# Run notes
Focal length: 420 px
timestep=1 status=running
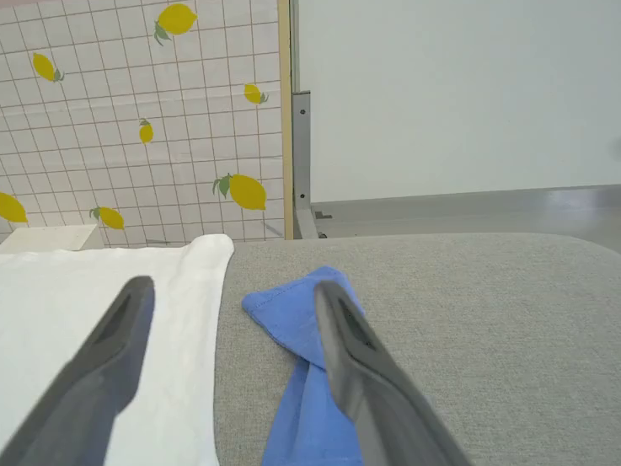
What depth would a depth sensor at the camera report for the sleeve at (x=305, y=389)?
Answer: approximately 24.7 cm
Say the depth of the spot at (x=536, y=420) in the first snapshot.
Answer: approximately 26.7 cm
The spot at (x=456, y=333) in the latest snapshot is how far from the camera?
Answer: approximately 32.8 cm
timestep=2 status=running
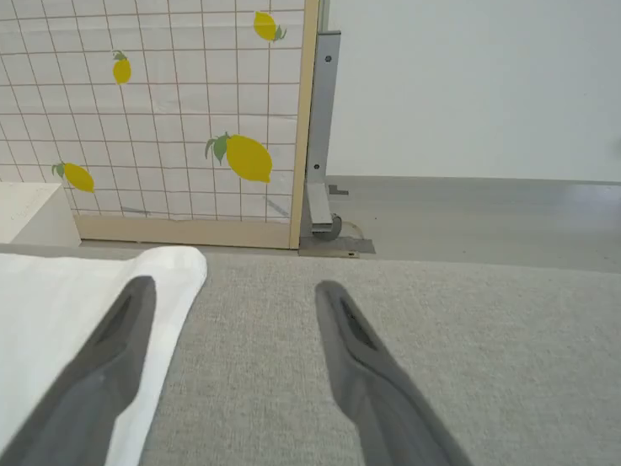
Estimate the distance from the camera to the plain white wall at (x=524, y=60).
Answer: approximately 84.6 cm
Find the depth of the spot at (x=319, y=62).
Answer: approximately 78.8 cm
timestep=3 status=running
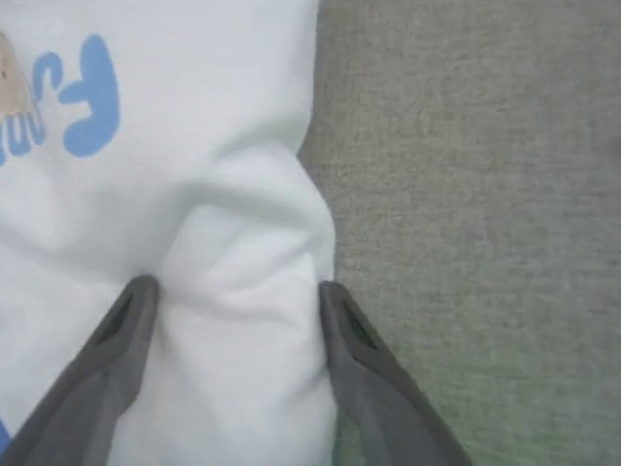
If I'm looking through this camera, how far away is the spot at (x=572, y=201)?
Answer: approximately 10.5 cm
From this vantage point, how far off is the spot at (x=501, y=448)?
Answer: approximately 9.1 cm
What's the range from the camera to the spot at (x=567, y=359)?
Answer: approximately 9.5 cm
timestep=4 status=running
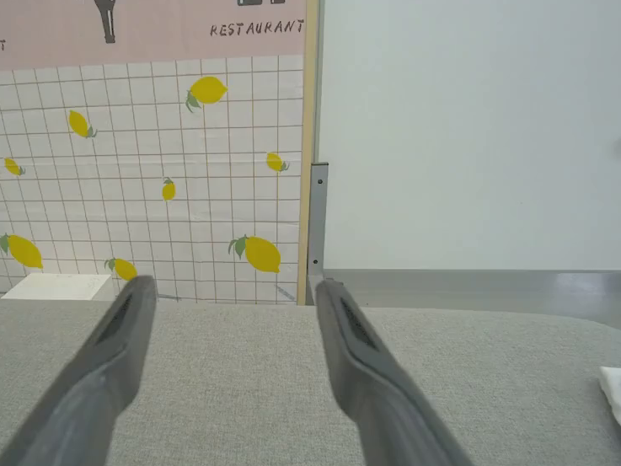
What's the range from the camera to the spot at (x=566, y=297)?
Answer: approximately 124.5 cm
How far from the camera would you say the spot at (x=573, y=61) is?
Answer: approximately 101.0 cm
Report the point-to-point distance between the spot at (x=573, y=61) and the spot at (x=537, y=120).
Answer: approximately 13.1 cm
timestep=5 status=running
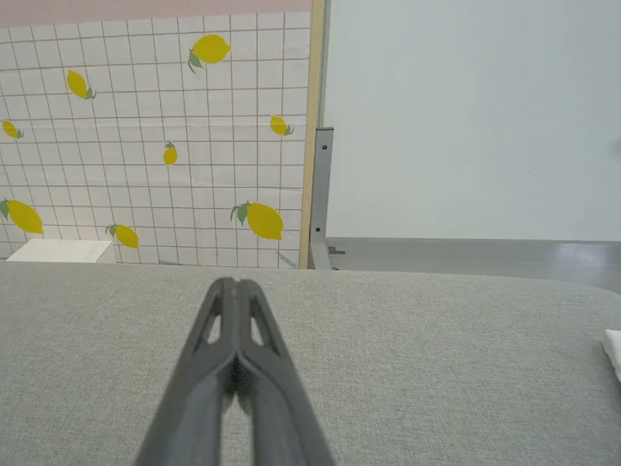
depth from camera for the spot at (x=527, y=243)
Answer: approximately 119.9 cm
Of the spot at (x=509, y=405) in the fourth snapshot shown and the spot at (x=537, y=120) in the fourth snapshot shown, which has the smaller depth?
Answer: the spot at (x=509, y=405) in the fourth snapshot shown
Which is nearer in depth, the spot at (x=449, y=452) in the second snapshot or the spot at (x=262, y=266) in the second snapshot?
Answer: the spot at (x=449, y=452) in the second snapshot
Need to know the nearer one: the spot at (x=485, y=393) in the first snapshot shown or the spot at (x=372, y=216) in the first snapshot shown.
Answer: the spot at (x=485, y=393) in the first snapshot shown
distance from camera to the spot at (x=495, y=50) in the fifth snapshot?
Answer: approximately 98.7 cm
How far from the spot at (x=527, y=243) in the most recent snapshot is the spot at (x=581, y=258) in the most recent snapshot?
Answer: approximately 15.7 cm
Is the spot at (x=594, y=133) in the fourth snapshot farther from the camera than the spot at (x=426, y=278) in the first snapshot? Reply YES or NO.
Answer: YES
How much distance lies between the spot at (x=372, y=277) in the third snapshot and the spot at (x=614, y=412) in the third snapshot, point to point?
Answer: approximately 5.2 cm
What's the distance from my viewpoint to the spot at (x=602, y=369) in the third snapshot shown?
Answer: approximately 9.4 cm
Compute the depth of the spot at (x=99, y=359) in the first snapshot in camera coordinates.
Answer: approximately 7.3 cm
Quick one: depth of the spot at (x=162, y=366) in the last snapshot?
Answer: approximately 28.5 cm
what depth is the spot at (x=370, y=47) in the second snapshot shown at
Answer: approximately 81.2 cm
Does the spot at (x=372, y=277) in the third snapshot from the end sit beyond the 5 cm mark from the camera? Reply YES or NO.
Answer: YES
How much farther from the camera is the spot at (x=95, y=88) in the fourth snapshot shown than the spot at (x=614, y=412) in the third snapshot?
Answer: 70.1 cm
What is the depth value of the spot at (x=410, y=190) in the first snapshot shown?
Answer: approximately 117.1 cm
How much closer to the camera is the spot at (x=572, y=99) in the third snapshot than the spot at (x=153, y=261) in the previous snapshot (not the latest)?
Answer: 82.4 cm
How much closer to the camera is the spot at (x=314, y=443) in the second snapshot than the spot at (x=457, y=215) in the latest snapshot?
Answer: 98.3 cm
